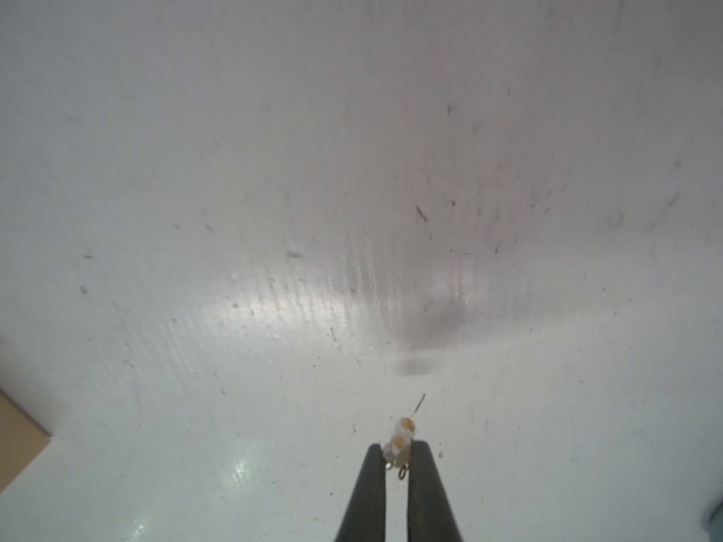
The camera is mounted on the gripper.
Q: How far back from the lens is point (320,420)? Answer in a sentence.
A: The depth of point (320,420) is 13.0 centimeters.
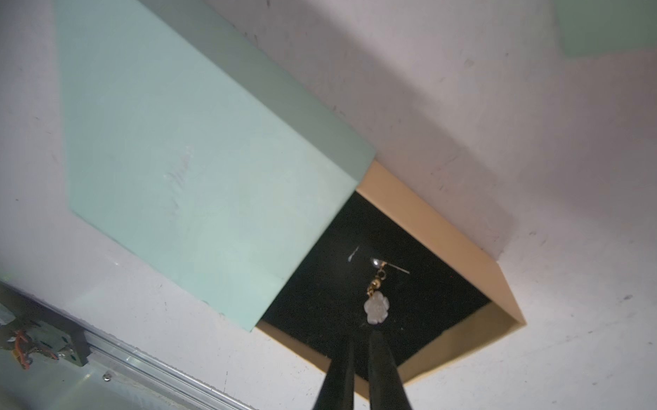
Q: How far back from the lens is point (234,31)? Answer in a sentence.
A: The depth of point (234,31) is 8.6 centimeters.
